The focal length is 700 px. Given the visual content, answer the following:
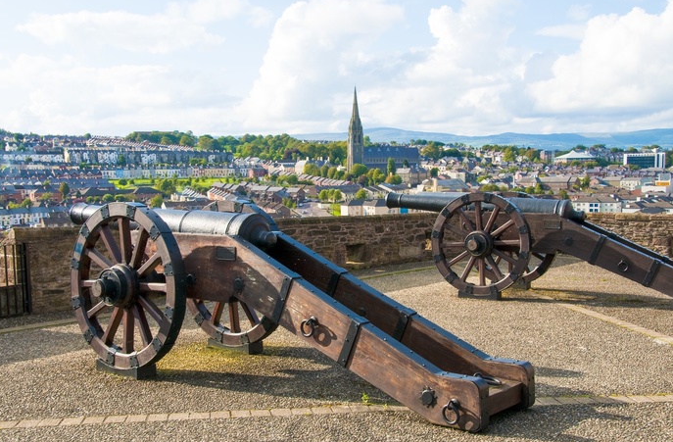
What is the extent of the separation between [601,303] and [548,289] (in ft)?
3.37

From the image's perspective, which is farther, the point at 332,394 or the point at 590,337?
the point at 590,337

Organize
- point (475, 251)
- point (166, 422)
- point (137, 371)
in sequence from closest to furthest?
point (166, 422) → point (137, 371) → point (475, 251)

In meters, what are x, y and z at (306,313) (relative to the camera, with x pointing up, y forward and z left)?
(-0.61, 4.62, 0.20)

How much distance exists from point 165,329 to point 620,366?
3536mm

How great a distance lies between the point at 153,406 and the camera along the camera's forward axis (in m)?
4.51

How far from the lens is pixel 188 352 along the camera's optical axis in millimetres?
5854

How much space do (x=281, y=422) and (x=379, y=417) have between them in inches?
23.7

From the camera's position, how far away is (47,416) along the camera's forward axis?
4.35 metres

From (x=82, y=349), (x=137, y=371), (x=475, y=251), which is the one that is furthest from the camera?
(x=475, y=251)

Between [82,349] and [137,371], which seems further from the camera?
[82,349]

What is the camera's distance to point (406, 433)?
404 cm

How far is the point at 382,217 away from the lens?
11.4 m

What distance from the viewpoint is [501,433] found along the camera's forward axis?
13.2ft

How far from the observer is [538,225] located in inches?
343

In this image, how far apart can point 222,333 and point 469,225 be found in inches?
156

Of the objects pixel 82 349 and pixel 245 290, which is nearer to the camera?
pixel 245 290

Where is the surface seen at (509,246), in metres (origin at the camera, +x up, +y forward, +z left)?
(-0.31, 8.63, -2.14)

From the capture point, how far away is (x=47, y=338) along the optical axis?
6434mm

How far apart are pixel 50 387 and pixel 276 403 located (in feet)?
5.38

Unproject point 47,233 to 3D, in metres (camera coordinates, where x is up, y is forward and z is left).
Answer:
(-0.14, 7.62, 3.15)

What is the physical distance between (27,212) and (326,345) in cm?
6681

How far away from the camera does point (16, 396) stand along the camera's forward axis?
4704mm
